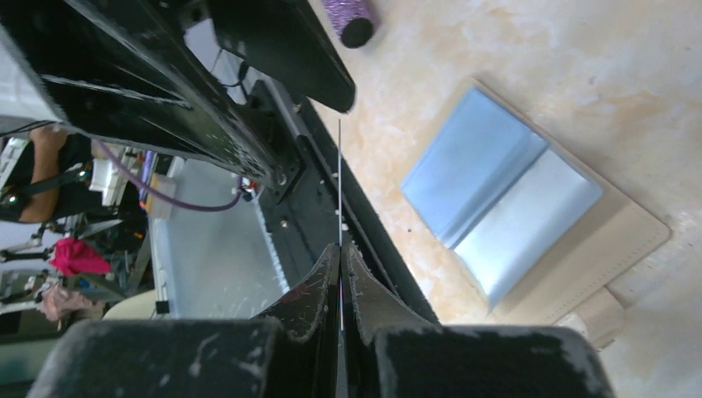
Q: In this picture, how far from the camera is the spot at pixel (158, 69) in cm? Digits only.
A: 9.9
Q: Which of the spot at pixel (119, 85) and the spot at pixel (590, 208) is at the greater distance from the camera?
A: spot at pixel (590, 208)
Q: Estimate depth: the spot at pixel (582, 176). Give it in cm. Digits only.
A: 20.0
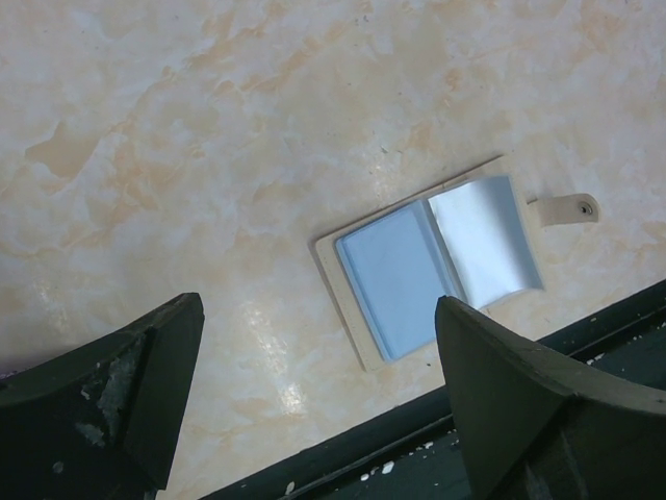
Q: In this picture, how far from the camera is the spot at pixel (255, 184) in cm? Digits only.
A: 29.3
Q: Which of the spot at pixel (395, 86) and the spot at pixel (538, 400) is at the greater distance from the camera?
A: spot at pixel (395, 86)
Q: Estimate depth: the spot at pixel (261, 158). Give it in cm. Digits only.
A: 29.3
